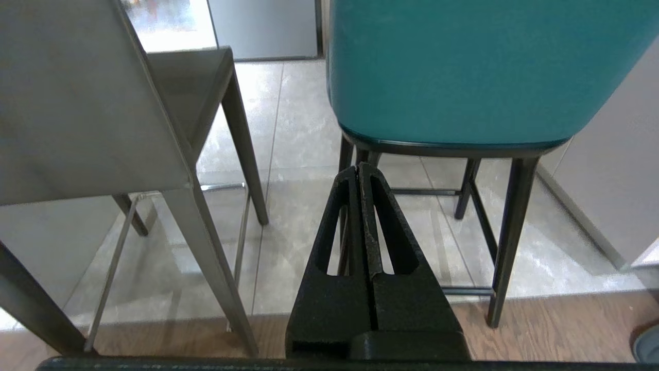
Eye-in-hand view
What's the 3D distance the surface at (628, 194) to the grey stool seen at (87, 103)? -> 109.2 cm
What is the distance between the camera and the surface at (76, 161)? -> 38.0 cm
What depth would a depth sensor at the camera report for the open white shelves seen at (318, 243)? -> This photo doesn't show any open white shelves.
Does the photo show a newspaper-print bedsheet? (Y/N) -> N
How far from the camera would you say the surface at (269, 47) is? -> 205.9 cm
How far apart are the teal stool seen at (463, 72) and the surface at (276, 123) in real space, point to point? -> 124.8 cm
